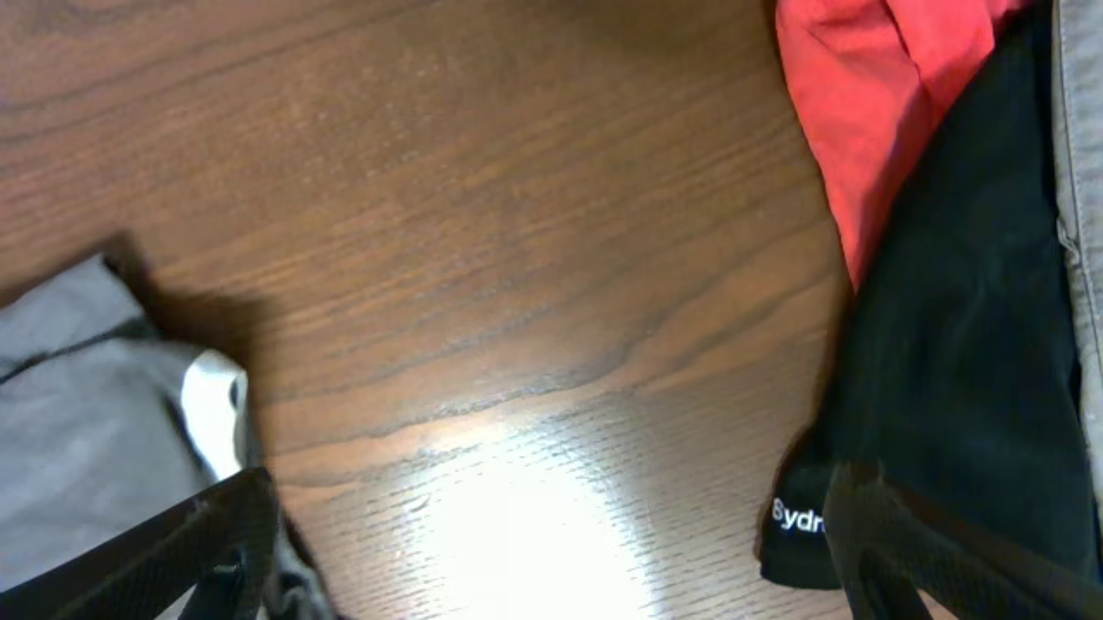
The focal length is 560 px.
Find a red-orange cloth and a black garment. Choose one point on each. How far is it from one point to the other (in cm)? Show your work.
Red-orange cloth: at (883, 57), depth ≈ 22.6 cm
Black garment: at (948, 410), depth ≈ 23.9 cm
Offset across the image ≈ 15.1 cm
Depth offset = 23.9 − 22.6 = 1.3 cm
Straight-line distance = √(offset across the image² + depth offset²) = √(15.1² + 1.3²) = 15.2 cm
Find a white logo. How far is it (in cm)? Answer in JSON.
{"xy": [805, 519], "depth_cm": 25.2}
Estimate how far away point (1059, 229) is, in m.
0.225
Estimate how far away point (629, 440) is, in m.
0.258
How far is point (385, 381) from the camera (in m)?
0.258
